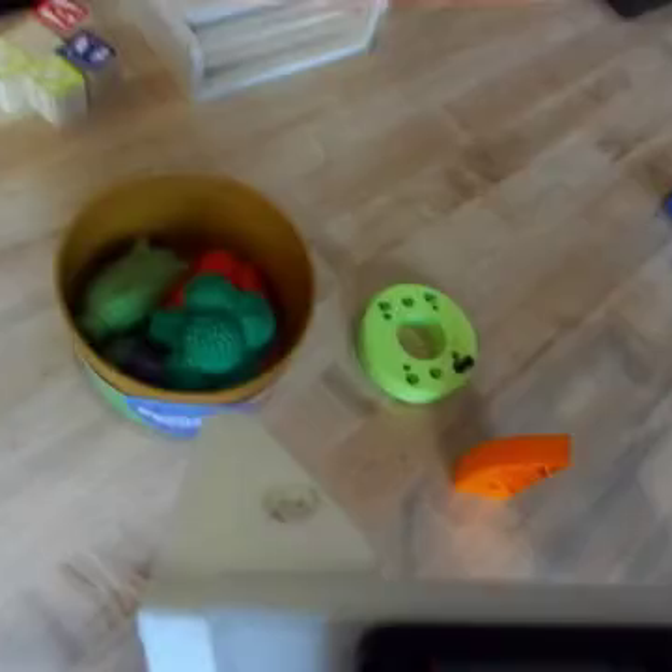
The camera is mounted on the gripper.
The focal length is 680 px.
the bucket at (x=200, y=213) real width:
139 millimetres.
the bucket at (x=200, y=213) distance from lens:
415 millimetres.
